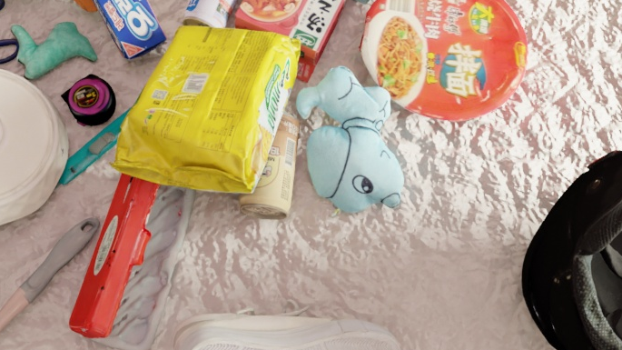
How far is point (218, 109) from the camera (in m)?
0.885
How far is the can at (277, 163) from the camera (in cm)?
95.2
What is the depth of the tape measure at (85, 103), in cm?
99.7
